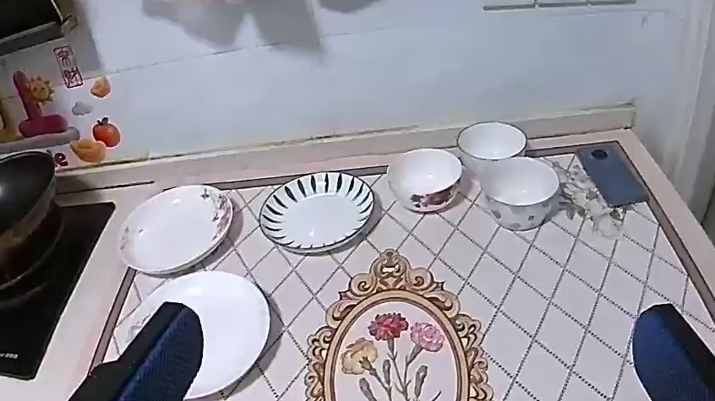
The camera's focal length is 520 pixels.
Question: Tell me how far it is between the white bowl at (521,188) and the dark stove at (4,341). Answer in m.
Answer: Around 0.903 m.

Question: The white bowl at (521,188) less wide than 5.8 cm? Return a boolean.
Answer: False

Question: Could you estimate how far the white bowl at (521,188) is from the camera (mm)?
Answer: Around 820 mm.

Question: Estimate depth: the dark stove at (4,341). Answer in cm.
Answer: Around 61.2 cm.

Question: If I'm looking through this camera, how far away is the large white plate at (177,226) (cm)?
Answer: Around 84.7 cm.

